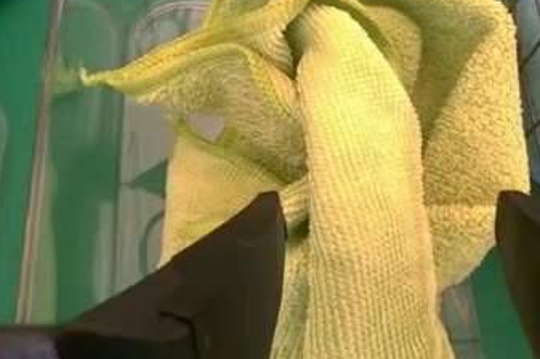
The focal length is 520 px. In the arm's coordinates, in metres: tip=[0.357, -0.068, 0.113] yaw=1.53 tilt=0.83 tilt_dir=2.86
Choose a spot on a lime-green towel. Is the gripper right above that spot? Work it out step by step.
Lime-green towel: pixel (356, 124)
Where the gripper would land: (353, 253)
Gap right in the image: about 0.001 m
Gap up in the image: about 0.036 m
Image right, in the arm's axes = (cos(yaw), sin(yaw)) = (cos(1.53), sin(1.53)) = (0.041, 0.999)
Image up, in the arm's axes = (-sin(yaw), cos(yaw)) = (-0.999, 0.041)
Move = gap right * image right + gap up * image up = 0.001 * (0.041, 0.999) + 0.036 * (-0.999, 0.041) = (-0.036, 0.002) m
New position = tip + move = (0.357, -0.068) + (-0.036, 0.002) = (0.321, -0.066) m
Distance to move = sqrt((-0.036)^2 + 0.002^2) = 0.036 m
Lined up (within 0.02 m)? 0.036 >= 0.02, so no
